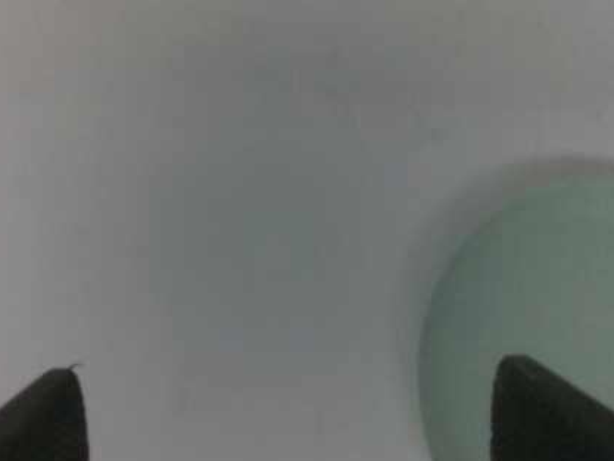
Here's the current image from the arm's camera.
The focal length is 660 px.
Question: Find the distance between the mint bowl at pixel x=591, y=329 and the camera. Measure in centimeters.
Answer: The range from the camera to the mint bowl at pixel x=591, y=329 is 31.5 cm.

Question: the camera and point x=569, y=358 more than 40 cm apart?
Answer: No

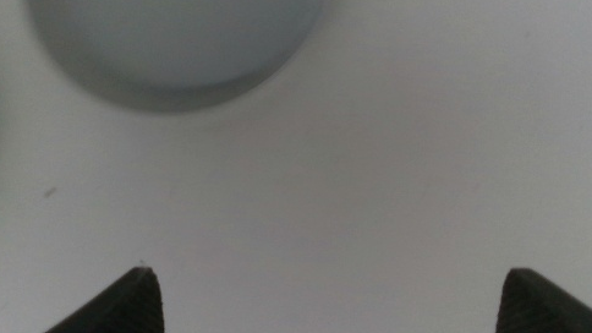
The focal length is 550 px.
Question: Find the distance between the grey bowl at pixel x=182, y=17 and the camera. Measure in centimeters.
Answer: The range from the camera to the grey bowl at pixel x=182, y=17 is 32.5 cm.

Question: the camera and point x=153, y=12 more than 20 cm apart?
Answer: Yes

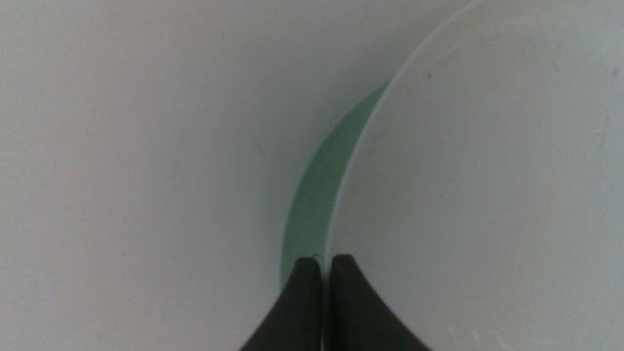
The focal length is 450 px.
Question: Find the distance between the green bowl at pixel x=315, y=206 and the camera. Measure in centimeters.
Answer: The range from the camera to the green bowl at pixel x=315, y=206 is 20.2 cm.

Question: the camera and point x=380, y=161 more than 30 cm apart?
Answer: No

